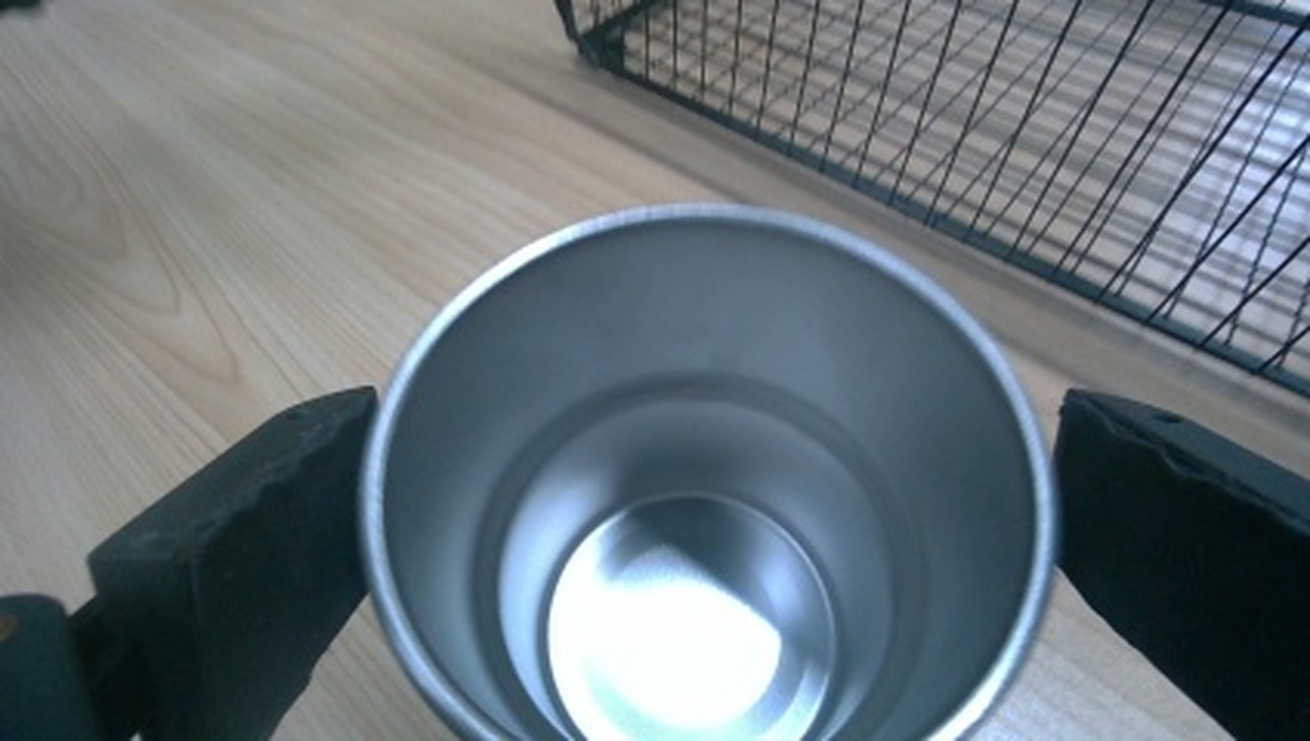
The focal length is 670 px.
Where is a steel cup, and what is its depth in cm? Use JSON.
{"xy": [696, 464], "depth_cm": 11.2}
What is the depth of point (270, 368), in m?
0.19
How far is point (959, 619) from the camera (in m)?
0.08
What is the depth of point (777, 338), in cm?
9.6
